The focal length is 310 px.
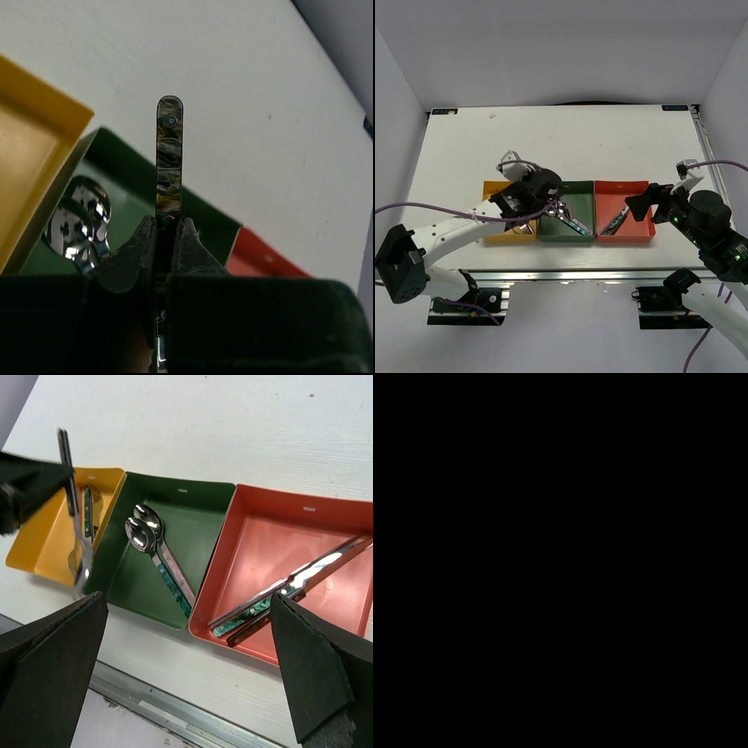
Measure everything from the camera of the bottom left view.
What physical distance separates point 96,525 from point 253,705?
0.383 meters

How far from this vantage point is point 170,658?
0.418 meters

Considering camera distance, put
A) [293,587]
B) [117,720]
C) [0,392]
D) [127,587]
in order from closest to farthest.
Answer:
[293,587] < [117,720] < [127,587] < [0,392]

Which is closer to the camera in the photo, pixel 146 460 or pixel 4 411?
pixel 146 460

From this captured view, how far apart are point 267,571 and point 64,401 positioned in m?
0.639

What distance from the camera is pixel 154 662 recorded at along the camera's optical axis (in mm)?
425

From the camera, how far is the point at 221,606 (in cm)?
40.9

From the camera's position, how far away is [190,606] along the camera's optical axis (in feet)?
1.380

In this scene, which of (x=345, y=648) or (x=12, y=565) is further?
(x=12, y=565)

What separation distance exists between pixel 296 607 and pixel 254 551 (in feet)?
0.994

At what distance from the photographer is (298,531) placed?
40.0 cm

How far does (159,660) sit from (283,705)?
0.172 m

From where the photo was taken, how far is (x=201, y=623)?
1.262ft

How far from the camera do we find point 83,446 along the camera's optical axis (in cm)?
64.1

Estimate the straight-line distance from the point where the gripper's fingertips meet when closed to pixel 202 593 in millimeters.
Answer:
221

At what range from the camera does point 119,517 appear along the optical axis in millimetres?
485

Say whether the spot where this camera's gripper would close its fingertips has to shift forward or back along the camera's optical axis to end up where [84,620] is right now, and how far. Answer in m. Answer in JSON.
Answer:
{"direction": "back", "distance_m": 0.026}

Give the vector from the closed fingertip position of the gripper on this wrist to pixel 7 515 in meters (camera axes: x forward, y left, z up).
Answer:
(0.147, 0.171, 0.063)

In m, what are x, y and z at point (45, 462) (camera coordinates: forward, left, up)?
(0.337, 0.153, 0.108)

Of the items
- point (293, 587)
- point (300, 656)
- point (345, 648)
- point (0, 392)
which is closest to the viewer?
point (345, 648)

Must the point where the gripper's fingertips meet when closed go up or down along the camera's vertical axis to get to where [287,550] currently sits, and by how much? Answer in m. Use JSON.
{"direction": "up", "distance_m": 0.034}

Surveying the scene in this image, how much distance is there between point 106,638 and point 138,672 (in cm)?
7.8

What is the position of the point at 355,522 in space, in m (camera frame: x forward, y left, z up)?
(0.354, -0.203, 0.047)

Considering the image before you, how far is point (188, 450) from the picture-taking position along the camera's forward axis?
1.713ft

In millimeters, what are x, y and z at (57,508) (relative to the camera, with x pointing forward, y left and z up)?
(600, 250, 101)

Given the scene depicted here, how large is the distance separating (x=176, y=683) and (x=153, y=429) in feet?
1.457

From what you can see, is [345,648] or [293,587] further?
[293,587]
